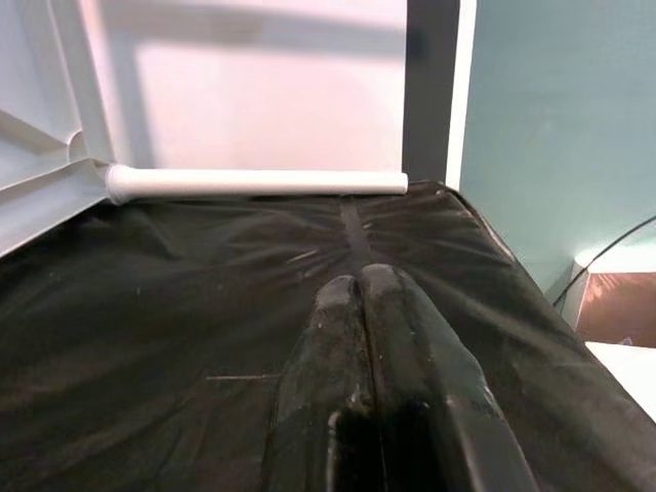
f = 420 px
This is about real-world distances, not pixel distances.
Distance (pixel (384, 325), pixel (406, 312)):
0.4 cm.
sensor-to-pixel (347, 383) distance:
6.1 cm.
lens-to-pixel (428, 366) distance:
6.1 cm.
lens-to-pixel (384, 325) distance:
6.9 cm.
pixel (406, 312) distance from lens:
6.9 cm.
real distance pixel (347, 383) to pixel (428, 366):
1.2 cm.
